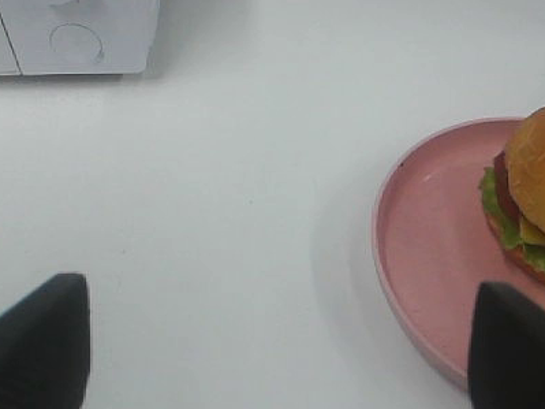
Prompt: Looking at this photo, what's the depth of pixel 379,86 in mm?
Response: 505 millimeters

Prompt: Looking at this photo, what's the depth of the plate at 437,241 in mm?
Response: 415 millimeters

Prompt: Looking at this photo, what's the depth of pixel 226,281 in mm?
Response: 410 millimeters

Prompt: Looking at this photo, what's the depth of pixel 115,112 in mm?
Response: 504 millimeters

